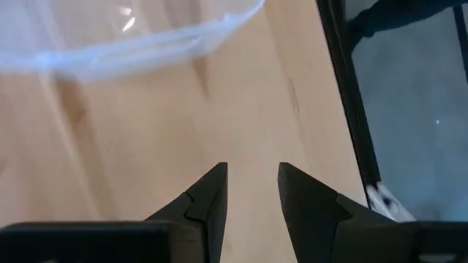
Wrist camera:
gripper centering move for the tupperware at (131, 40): Left: 8.9 centimeters / up: 6.1 centimeters
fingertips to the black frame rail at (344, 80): 15.7 centimeters
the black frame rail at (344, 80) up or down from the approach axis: Up
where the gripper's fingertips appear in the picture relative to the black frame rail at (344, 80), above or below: Below
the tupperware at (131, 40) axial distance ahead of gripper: 9.4 centimeters
